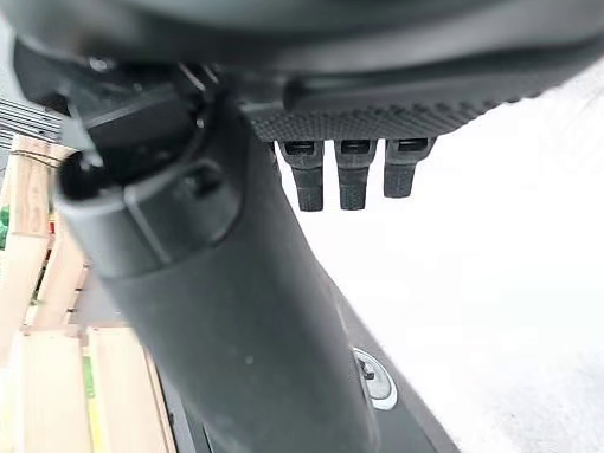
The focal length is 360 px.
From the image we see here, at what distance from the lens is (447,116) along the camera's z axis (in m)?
0.076

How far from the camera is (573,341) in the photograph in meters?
0.478

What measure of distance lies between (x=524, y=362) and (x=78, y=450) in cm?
58.1

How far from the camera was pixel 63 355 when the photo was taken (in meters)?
0.438

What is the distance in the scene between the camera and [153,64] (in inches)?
2.11

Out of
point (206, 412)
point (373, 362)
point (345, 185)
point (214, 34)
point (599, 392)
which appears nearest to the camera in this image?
point (214, 34)

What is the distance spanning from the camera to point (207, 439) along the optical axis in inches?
15.89

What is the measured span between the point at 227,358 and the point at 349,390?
32 mm

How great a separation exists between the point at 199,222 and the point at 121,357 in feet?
1.652

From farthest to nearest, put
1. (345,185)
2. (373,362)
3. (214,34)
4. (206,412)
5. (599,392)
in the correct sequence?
(373,362)
(599,392)
(345,185)
(206,412)
(214,34)

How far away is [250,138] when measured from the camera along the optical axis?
0.062m

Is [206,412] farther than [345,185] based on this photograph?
No

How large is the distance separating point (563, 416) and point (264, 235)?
2.000ft

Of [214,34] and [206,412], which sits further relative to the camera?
[206,412]

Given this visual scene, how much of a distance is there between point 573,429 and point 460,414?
0.151 m

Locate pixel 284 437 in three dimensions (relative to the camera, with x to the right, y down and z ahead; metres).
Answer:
(-0.004, 0.045, 0.074)

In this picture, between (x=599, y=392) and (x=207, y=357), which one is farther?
(x=599, y=392)

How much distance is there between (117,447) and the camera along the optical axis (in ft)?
1.267

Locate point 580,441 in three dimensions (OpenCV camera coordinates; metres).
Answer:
(0.373, 0.288, 0.456)

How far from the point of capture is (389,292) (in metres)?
0.689

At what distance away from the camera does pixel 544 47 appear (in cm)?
5.2

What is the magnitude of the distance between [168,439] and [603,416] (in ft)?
1.805

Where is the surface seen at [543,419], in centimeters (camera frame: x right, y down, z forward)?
(34.1, 27.3, 48.8)
